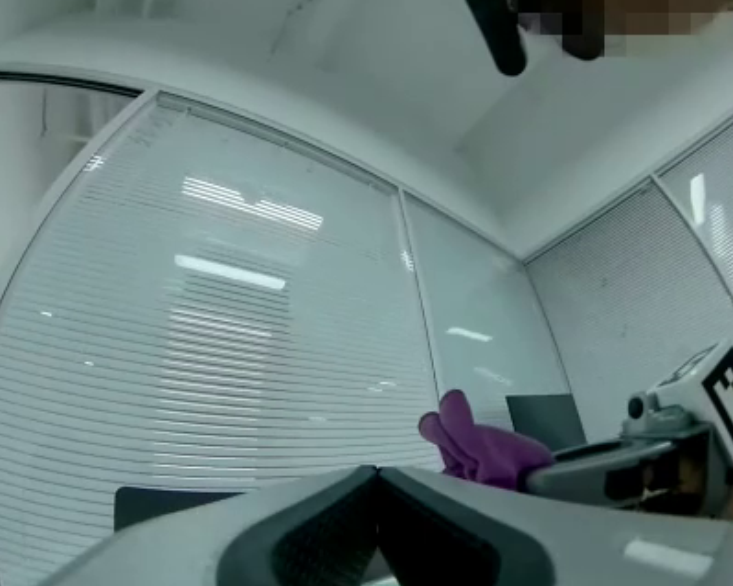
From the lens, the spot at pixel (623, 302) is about 53.6 inches away.
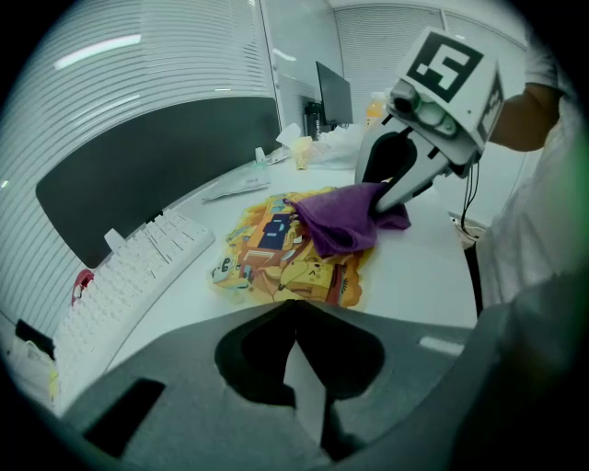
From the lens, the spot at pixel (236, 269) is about 5.8 inches away.
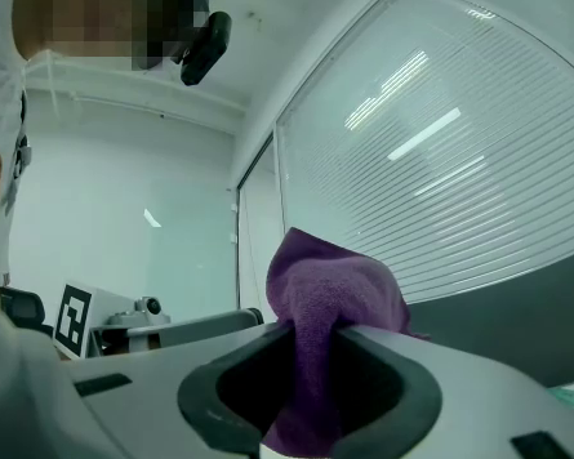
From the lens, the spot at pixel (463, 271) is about 12.9 inches away.
